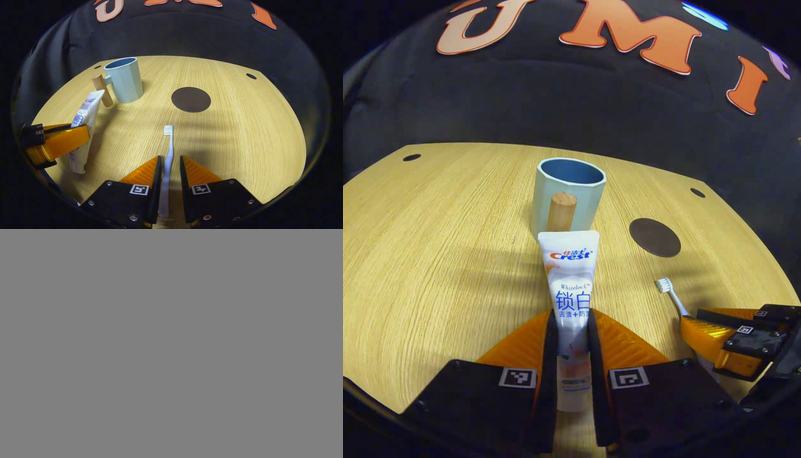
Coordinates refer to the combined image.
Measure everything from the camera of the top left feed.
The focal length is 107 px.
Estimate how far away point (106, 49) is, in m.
0.465
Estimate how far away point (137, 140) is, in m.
0.159
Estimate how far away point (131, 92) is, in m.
0.204
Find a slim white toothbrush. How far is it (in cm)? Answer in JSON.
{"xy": [168, 155], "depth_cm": 13.7}
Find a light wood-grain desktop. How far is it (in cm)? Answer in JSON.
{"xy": [237, 132], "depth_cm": 16.1}
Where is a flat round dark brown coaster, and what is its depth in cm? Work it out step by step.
Location: (191, 99)
Endpoints: (171, 99), (211, 99)
Size in the image = 211 - 171 = 40 px
Actual size ≈ 8.7 cm
Depth = focal length · actual size / size in the image = 107 · 8.7 / 40 = 23.3 cm
